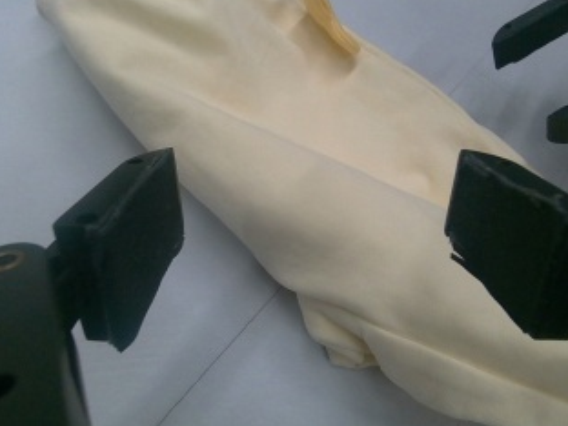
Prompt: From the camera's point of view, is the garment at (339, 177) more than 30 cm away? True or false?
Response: False

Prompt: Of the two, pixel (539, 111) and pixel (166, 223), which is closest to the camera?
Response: pixel (166, 223)

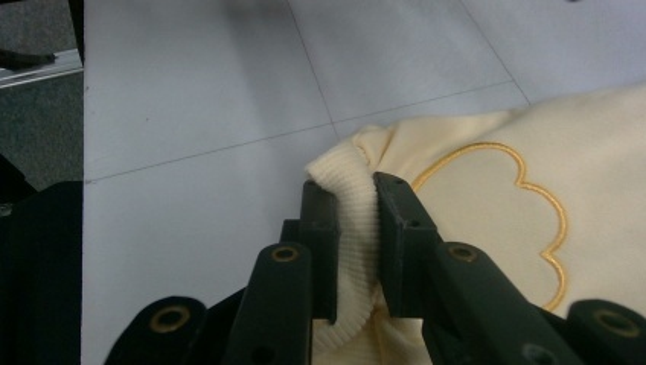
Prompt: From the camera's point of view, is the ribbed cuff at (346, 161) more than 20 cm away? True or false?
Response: False

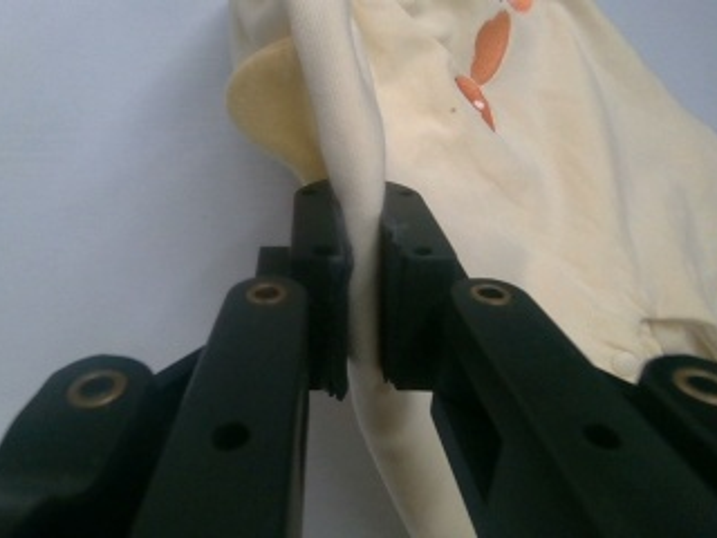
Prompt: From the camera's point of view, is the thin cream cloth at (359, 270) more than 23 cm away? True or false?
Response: False

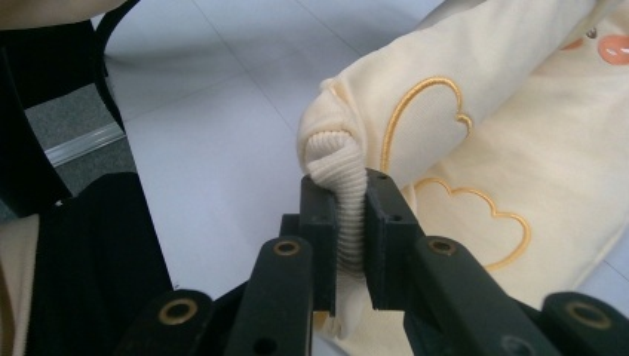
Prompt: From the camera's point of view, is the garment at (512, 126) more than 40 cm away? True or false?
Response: False

